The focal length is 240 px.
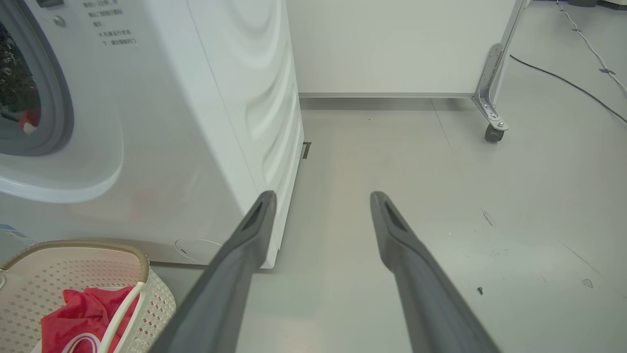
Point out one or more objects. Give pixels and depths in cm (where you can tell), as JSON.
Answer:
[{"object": "castor leg", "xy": [493, 130], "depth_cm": 71.4}, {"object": "cable", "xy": [564, 80]}, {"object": "basket", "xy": [142, 264], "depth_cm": 36.4}, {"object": "machine", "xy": [220, 98], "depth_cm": 27.7}]

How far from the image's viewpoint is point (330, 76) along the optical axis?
0.816 meters

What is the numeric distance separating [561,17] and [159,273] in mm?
2959

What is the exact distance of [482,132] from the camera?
792 millimetres

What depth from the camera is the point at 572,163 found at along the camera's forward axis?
2.163ft

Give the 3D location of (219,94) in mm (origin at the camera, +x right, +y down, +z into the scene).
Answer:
(-106, -109, 274)

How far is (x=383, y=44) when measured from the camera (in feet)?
2.379

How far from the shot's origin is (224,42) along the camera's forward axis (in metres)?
0.281

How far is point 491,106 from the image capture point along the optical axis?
2.531 feet

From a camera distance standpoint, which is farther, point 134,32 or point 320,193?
point 320,193

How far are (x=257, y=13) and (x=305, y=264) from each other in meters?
0.471

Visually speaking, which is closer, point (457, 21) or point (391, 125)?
point (457, 21)

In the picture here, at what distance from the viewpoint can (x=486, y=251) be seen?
506 millimetres

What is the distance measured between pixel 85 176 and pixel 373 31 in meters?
0.770

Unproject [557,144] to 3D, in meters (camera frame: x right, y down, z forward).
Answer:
(0.777, -0.143, 0.724)

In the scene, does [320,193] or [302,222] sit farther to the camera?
[320,193]

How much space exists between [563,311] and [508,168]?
40.0 cm

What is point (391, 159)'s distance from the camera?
0.734m
